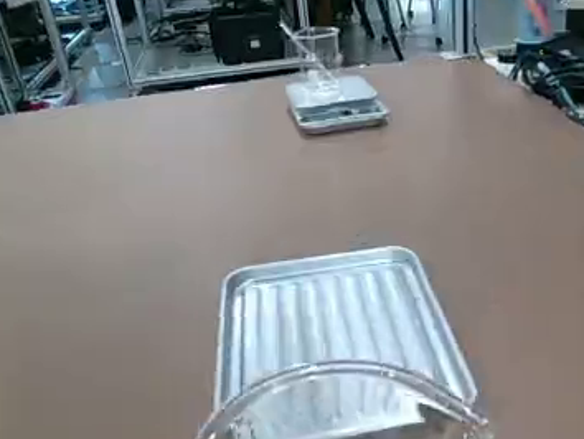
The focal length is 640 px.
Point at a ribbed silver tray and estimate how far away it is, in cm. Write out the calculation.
Pixel: (362, 304)
Edges: (220, 327), (448, 324)
Size in pixels = √((448 − 220)² + (327 − 324)²) = 228 px
Real size ≈ 20.6 cm
Distance from the camera = focal length × real size ÷ size in pixels = 640 × 20.6 ÷ 228 = 57.8 cm
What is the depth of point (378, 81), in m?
1.283
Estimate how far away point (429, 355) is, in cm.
53.1
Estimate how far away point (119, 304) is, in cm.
64.3
